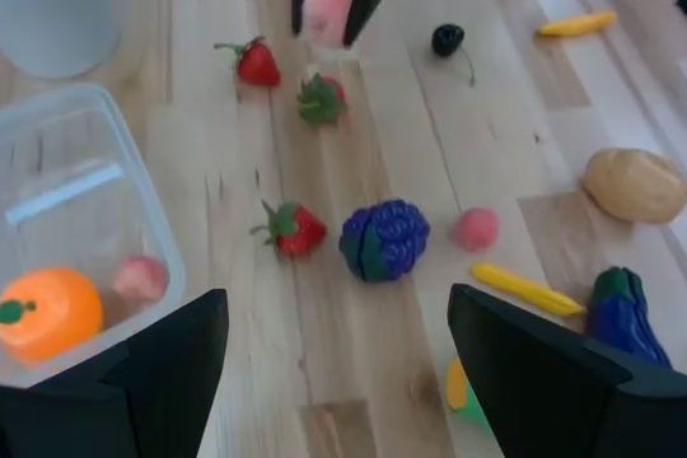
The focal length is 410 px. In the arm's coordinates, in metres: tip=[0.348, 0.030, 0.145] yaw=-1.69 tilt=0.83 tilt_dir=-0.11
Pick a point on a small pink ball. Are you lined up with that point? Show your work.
Small pink ball: pixel (477, 227)
Going straight down, the gripper lands at: (320, 383)
Gap right in the picture ≈ 0.103 m
Gap up in the picture ≈ 0.092 m
Picture right, in the arm's axes = (cos(yaw), sin(yaw)) = (cos(-1.69), sin(-1.69)) = (-0.119, -0.993)
Picture up, in the arm's axes = (-sin(yaw), cos(yaw)) = (0.993, -0.119)
Move = gap right · picture right + gap up · picture up = 0.103 · (-0.119, -0.993) + 0.092 · (0.993, -0.119) = (0.079, -0.113) m
Goal = tip + move = (0.348, 0.030) + (0.079, -0.113) = (0.427, -0.083) m
Length of the move = √(0.079² + (-0.113)²) = 0.138 m
Lined up (within 0.02 m)? 0.138 ≥ 0.02, so no
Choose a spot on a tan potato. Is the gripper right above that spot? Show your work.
Tan potato: pixel (639, 188)
Going straight down, the gripper lands at: (320, 383)
Gap right in the picture ≈ 0.205 m
Gap up in the picture ≈ 0.111 m
Picture right, in the arm's axes = (cos(yaw), sin(yaw)) = (cos(-1.69), sin(-1.69)) = (-0.119, -0.993)
Picture up, in the arm's axes = (-sin(yaw), cos(yaw)) = (0.993, -0.119)
Move = gap right · picture right + gap up · picture up = 0.205 · (-0.119, -0.993) + 0.111 · (0.993, -0.119) = (0.086, -0.217) m
Goal = tip + move = (0.348, 0.030) + (0.086, -0.217) = (0.434, -0.187) m
Length of the move = √(0.086² + (-0.217)²) = 0.233 m
Lined up (within 0.02 m)? 0.233 ≥ 0.02, so no
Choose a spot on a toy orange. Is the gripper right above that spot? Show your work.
Toy orange: pixel (47, 313)
Going straight down, the gripper lands at: (320, 383)
Gap right in the picture ≈ -0.140 m
Gap up in the picture ≈ 0.027 m
Picture right, in the arm's axes = (cos(yaw), sin(yaw)) = (cos(-1.69), sin(-1.69)) = (-0.119, -0.993)
Picture up, in the arm's axes = (-sin(yaw), cos(yaw)) = (0.993, -0.119)
Move = gap right · picture right + gap up · picture up = -0.140 · (-0.119, -0.993) + 0.027 · (0.993, -0.119) = (0.043, 0.136) m
Goal = tip + move = (0.348, 0.030) + (0.043, 0.136) = (0.391, 0.166) m
Length of the move = √(0.043² + 0.136²) = 0.143 m
Lined up (within 0.02 m)? 0.143 ≥ 0.02, so no
